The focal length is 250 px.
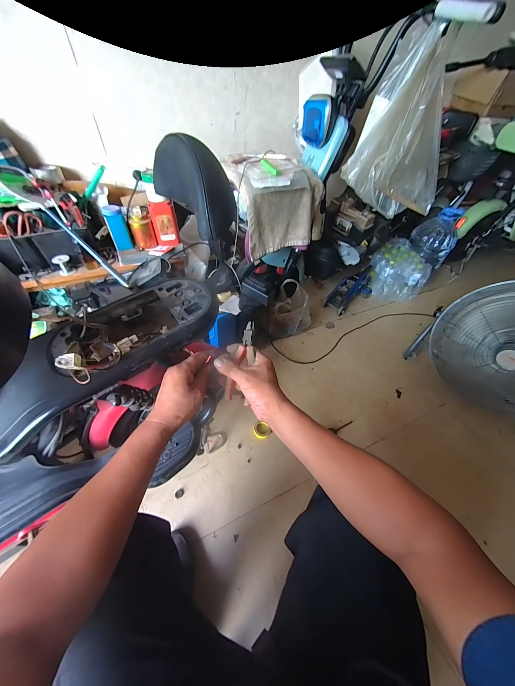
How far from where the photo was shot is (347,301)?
1.316 m

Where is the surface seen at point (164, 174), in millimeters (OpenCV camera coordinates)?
(-145, -262, 384)

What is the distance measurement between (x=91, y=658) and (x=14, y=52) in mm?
1324

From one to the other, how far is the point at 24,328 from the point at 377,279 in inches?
60.21

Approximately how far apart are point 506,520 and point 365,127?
4.356 ft

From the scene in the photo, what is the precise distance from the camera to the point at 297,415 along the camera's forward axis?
38.2cm

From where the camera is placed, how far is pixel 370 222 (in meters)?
1.102

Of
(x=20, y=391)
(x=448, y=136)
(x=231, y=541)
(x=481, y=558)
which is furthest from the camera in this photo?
(x=448, y=136)

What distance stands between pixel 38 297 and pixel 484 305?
1.592 meters

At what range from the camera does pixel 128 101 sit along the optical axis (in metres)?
0.850

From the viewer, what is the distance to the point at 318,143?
81.4cm

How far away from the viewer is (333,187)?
3.743 feet

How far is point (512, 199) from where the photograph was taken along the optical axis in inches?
54.66

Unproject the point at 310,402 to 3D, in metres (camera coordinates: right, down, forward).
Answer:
(0.211, 0.236, 0.979)

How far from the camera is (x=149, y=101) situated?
2.857 feet

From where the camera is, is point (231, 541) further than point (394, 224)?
No

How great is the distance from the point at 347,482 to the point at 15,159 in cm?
127.2

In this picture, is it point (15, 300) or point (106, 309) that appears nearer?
point (15, 300)

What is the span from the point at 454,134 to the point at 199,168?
161.2 centimetres

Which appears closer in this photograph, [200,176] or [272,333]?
[200,176]

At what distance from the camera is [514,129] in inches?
42.02

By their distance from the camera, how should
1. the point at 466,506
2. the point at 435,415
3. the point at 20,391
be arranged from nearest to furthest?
1. the point at 20,391
2. the point at 466,506
3. the point at 435,415

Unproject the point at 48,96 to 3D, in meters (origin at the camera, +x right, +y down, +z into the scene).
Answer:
(-0.655, -0.771, 0.770)
